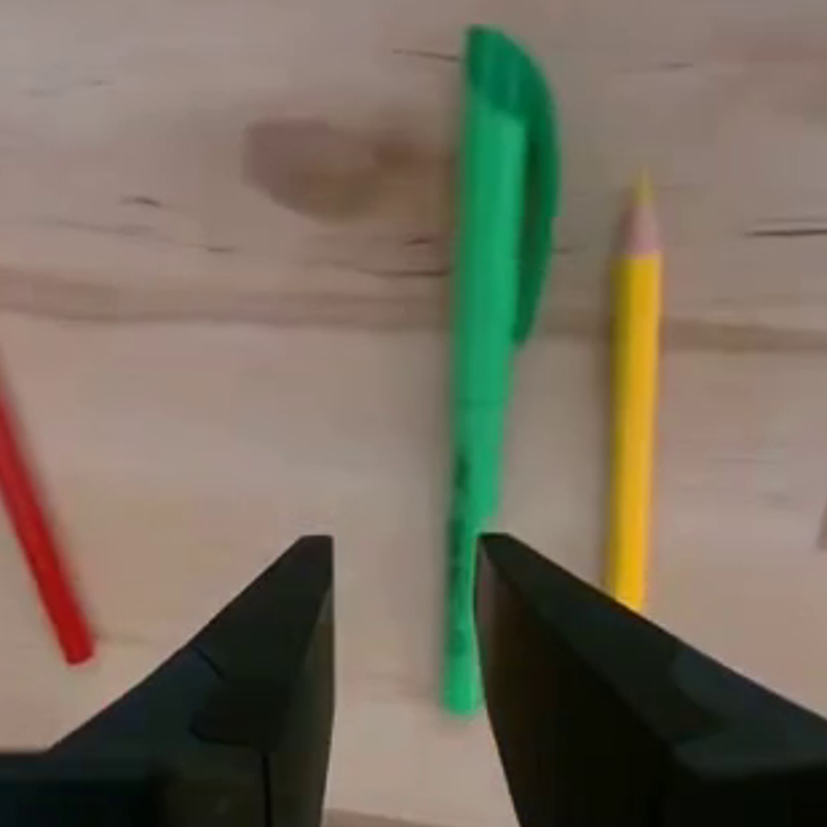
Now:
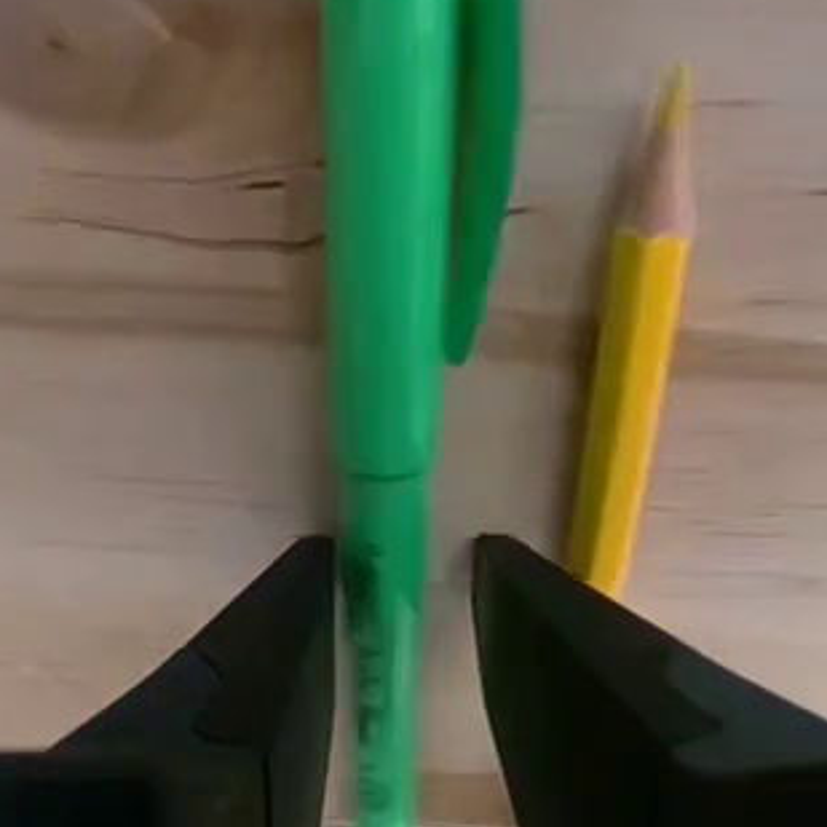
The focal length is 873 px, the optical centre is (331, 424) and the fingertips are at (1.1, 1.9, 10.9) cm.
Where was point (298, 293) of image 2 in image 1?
[437, 300]
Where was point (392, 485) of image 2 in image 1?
[482, 411]
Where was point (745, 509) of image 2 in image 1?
[727, 442]
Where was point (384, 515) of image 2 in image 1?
[479, 434]
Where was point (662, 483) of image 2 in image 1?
[668, 422]
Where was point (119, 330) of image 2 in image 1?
[339, 324]
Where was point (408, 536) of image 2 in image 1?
[493, 448]
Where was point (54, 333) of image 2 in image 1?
[305, 326]
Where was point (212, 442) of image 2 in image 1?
[388, 390]
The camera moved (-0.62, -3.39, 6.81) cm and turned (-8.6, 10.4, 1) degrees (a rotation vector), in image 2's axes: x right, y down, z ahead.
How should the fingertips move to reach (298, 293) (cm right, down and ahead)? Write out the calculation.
Same point in image 1: (437, 300)
Lens distortion: small
Without the rotation = (437, 300) rotated by (8.6, -10.4, -1) degrees = (275, 163)
Shift in y = 163 - 293 = -130 px
Pixels from centre = 163 - 424 = -261 px
Depth = (focal length * move down - pixels from centre * move ahead) / shift = (873 * (-3.39) - (-261) * 6.81) / (-130) = (-2959.47 - (-1777.41)) / (-130) = -1182.06 / (-130) = 9.1 cm
Right of the camera = (x - centre x) * depth / focal length = (298 - 331) * 9.1 / 873 = -0.3 cm
Down from the camera = (y - centre y) * depth / focal length = (293 - 424) * 9.1 / 873 = -1.4 cm
Offset = (right, down, depth) - fingertips = (-0.3, -1.4, 9.1) - (1.1, 1.9, 10.9) = (-1.4, -3.3, -1.8) cm
Would the fingertips close on that exact spot? no
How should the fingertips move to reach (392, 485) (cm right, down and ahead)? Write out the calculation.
Same point in image 1: (482, 411)
Lens distortion: small
Without the rotation = (482, 411) rotated by (8.6, -10.4, -1) degrees = (321, 278)
Shift in y = 278 - 485 = -207 px
Pixels from centre = 278 - 424 = -146 px
Depth = (focal length * move down - pixels from centre * move ahead) / shift = (873 * (-3.39) - (-146) * 6.81) / (-207) = (-2959.47 - (-994.26)) / (-207) = -1965.21 / (-207) = 9.5 cm
Right of the camera = (x - centre x) * depth / focal length = (392 - 331) * 9.5 / 873 = 0.7 cm
Down from the camera = (y - centre y) * depth / focal length = (485 - 424) * 9.5 / 873 = 0.7 cm
Offset = (right, down, depth) - fingertips = (0.7, 0.7, 9.5) - (1.1, 1.9, 10.9) = (-0.4, -1.2, -1.4) cm
Would the fingertips close on that exact spot? maybe
